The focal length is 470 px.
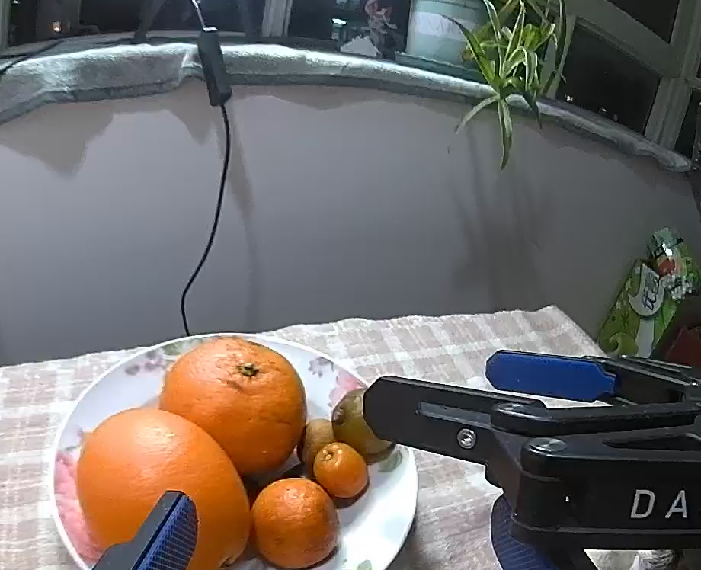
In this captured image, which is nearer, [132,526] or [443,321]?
[132,526]

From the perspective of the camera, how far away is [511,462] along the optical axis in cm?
7.9

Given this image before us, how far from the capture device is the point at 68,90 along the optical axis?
1.009 ft

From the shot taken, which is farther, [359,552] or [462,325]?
[462,325]

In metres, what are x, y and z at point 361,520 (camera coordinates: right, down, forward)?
(0.005, 0.107, 0.196)

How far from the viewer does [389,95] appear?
0.438m

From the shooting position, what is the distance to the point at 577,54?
4.514 ft

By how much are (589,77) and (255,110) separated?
5.071ft

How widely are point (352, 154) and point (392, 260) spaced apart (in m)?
0.144

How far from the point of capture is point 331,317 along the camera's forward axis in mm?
560

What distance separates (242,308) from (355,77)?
0.269 metres

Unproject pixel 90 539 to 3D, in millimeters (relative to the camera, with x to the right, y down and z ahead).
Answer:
(-110, 101, 151)

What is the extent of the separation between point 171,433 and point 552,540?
13.6 cm

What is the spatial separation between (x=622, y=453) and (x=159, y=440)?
14.6 centimetres

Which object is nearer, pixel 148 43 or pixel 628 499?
pixel 628 499

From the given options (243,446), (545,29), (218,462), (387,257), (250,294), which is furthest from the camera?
(387,257)

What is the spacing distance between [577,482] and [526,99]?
354 millimetres

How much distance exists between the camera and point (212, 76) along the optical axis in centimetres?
34.3

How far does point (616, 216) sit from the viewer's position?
0.655 m

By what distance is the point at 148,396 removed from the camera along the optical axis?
0.239 meters

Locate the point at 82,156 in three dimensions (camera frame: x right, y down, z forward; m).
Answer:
(-0.232, -0.124, 0.357)

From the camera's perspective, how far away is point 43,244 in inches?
14.86

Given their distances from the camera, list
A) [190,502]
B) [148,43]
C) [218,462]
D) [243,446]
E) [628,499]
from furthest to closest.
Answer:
[148,43], [243,446], [218,462], [190,502], [628,499]
